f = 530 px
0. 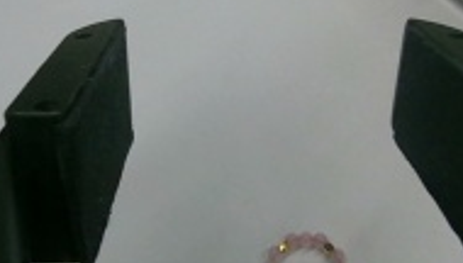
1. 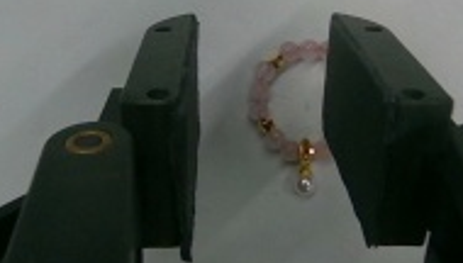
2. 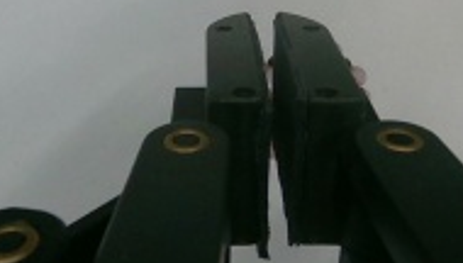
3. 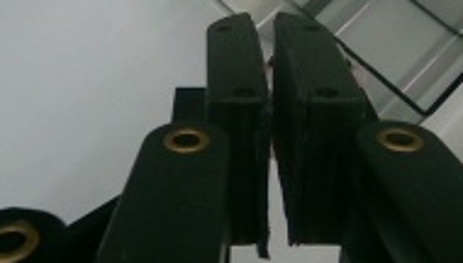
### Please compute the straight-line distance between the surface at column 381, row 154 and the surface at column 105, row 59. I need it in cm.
17.6

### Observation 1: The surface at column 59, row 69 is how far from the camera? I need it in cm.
12.2

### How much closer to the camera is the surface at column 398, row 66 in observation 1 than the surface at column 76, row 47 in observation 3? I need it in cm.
14.9

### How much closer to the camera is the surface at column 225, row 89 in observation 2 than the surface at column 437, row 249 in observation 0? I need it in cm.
8.7

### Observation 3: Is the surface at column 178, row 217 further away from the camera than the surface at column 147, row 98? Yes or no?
No

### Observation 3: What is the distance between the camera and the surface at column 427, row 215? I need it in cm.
6.3

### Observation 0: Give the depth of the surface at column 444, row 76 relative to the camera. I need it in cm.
9.1

